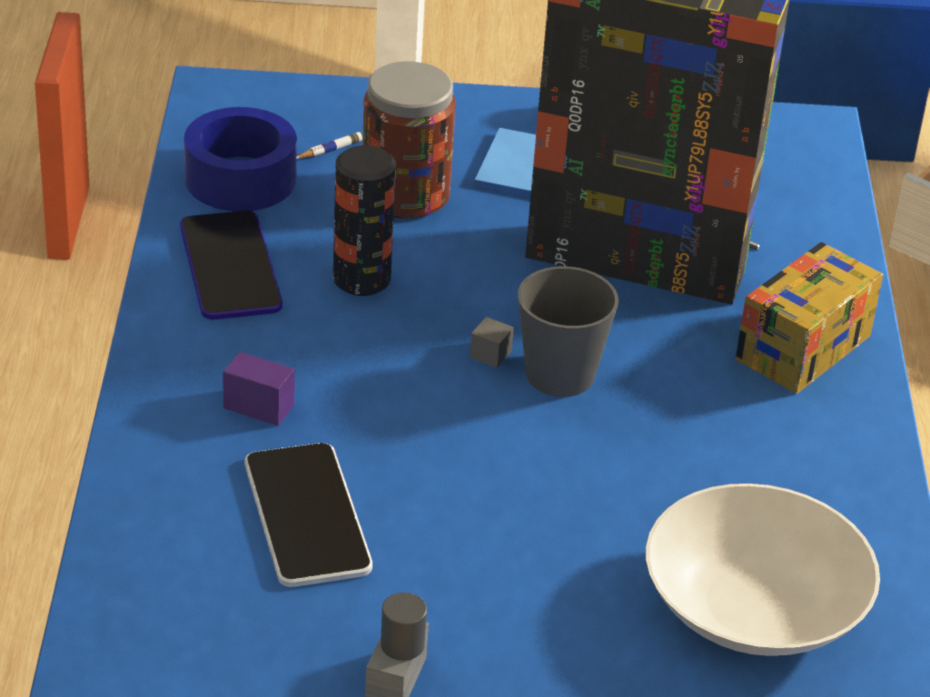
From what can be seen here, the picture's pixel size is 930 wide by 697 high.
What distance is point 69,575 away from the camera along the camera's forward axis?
5.962ft

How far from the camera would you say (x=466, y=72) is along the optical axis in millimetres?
3898

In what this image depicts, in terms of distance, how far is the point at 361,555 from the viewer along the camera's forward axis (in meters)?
1.841

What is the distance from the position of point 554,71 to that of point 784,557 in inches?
18.88

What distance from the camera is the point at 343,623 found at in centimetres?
179.4

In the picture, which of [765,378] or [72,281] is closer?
[765,378]

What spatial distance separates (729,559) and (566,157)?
426mm

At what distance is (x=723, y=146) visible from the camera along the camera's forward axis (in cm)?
203.4

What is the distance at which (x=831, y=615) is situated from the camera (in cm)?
181.2

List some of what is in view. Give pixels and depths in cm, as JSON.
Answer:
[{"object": "block", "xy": [259, 388], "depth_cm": 195.1}, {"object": "cylinder", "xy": [403, 626], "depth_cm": 169.1}]

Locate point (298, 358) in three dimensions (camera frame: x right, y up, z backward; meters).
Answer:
(-0.146, -0.009, -2.039)

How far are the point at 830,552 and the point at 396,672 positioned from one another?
14.86 inches

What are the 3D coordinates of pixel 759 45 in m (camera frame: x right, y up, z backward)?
(0.248, 0.255, -1.963)

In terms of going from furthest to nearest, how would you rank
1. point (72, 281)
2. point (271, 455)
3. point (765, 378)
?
point (72, 281), point (765, 378), point (271, 455)

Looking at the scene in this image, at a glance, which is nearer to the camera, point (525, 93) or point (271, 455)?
point (271, 455)

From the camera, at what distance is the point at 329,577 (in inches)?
71.78

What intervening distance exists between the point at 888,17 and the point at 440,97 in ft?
5.320

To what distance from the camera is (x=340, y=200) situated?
2.055 metres
